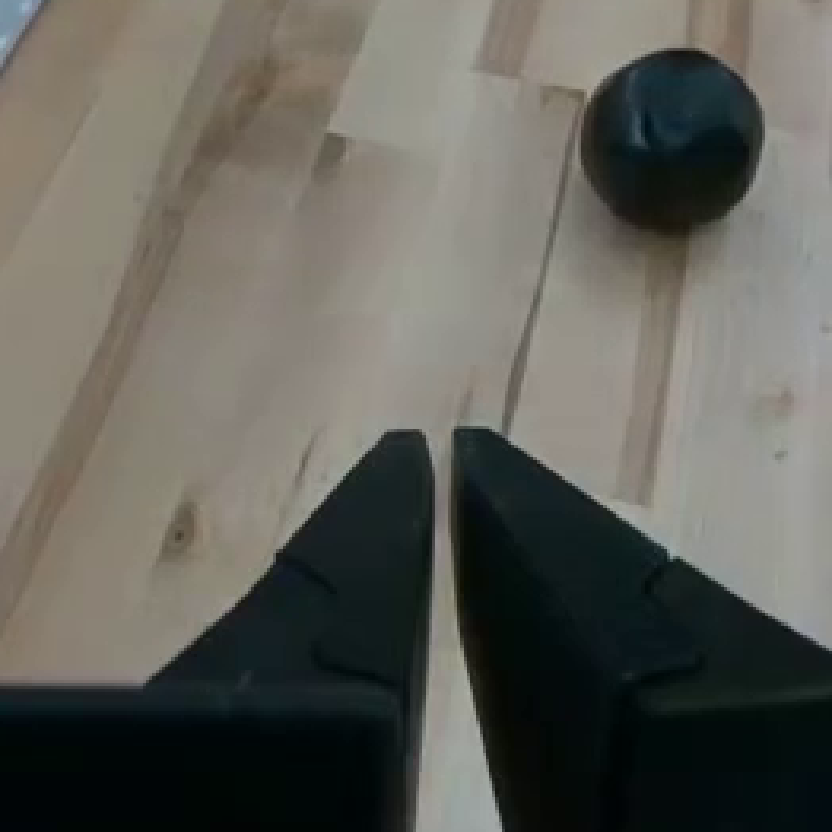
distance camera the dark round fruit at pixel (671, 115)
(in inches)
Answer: 12.3 in
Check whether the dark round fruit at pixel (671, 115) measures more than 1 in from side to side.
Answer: yep
